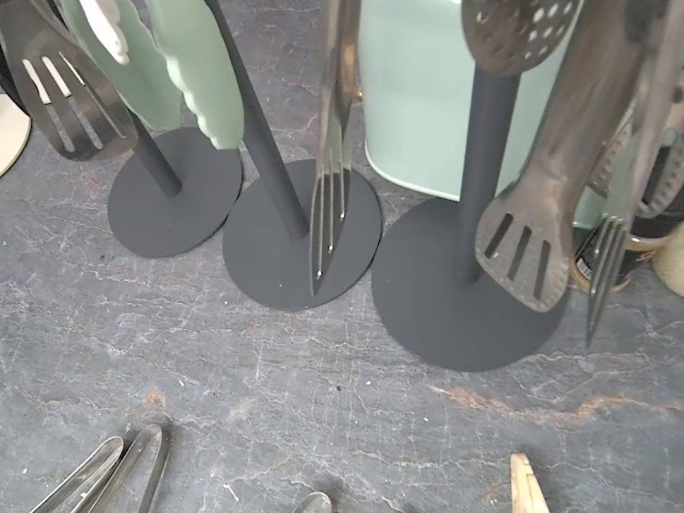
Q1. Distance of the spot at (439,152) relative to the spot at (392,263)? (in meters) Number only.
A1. 0.085

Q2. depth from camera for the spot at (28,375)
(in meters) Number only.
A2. 0.389

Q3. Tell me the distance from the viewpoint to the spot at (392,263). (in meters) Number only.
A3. 0.382

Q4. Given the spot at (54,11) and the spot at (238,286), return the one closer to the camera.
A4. spot at (54,11)

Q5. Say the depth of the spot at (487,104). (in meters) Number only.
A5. 0.219

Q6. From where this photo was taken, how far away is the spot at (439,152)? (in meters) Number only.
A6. 0.349

